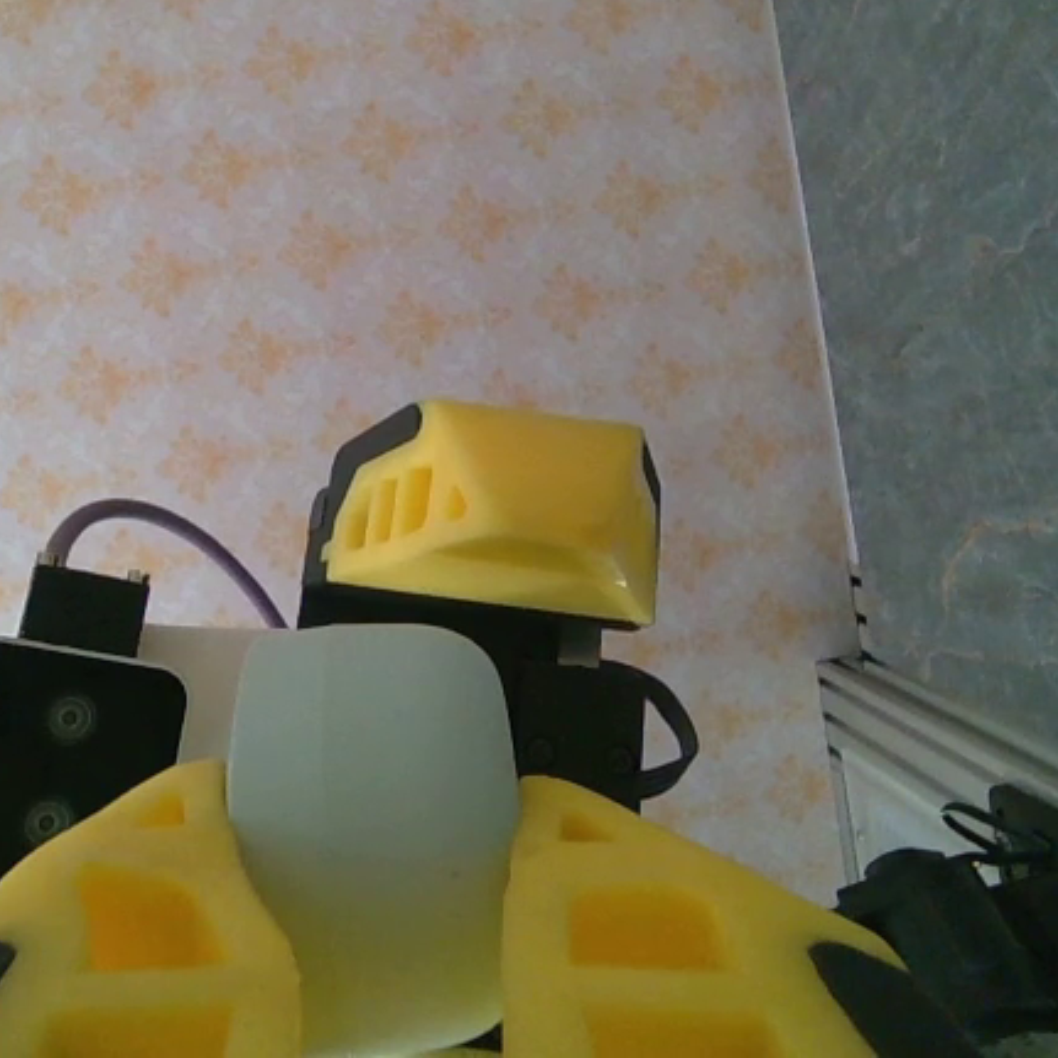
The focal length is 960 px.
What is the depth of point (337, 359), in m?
0.741
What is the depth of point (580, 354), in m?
0.756
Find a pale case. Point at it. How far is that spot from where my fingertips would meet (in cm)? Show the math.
Where the fingertips would meet: at (409, 821), depth ≈ 9.3 cm
Pale case: at (359, 786), depth ≈ 8.4 cm
Forward = object depth - fingertip depth = 8.4 - 9.3 = -0.9 cm
Right of the fingertips ≈ -0.4 cm
Down from the fingertips ≈ -0.7 cm
Distance = √(forward² + right² + down²) = √((-0.9)² + (-0.4)² + (-0.7)²) = 1.2 cm
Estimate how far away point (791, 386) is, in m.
0.769
